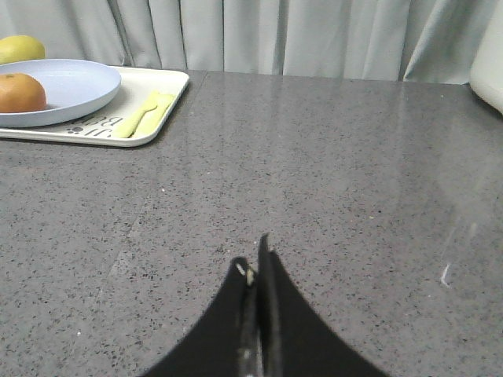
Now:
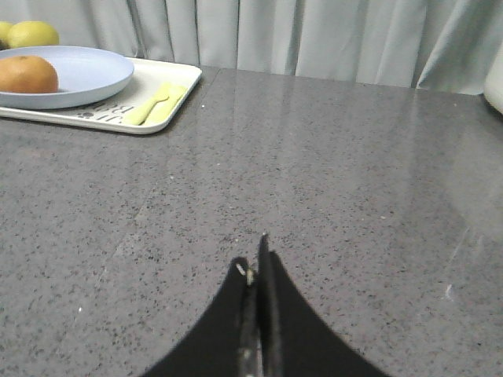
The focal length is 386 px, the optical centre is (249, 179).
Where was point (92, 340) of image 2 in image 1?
[92, 364]
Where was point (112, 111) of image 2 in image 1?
[101, 124]
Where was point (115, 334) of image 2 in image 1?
[114, 357]
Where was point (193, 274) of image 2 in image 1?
[187, 289]
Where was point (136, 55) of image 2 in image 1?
[123, 63]
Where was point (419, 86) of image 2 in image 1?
[406, 79]
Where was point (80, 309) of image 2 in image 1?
[79, 333]
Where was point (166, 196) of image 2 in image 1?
[158, 210]
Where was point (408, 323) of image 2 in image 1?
[396, 324]
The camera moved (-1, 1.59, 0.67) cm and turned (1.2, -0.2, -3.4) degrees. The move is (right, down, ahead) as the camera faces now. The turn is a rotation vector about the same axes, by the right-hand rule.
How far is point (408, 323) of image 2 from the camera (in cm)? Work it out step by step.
In image 1: (396, 324)
Lens distortion: small
Without the rotation = (396, 324) rotated by (-1.2, 0.2, 3.4) degrees = (390, 342)
Shift in y = 342 − 323 = 19 px
Pixels from centre = 342 − 179 = 163 px
Depth = (focal length × move down − pixels from centre × move ahead) ÷ shift = (386 × 1.59 − 163 × 0.67) ÷ 19 = (613.74 − 109.21) ÷ 19 = 504.53 ÷ 19 = 26.6 cm
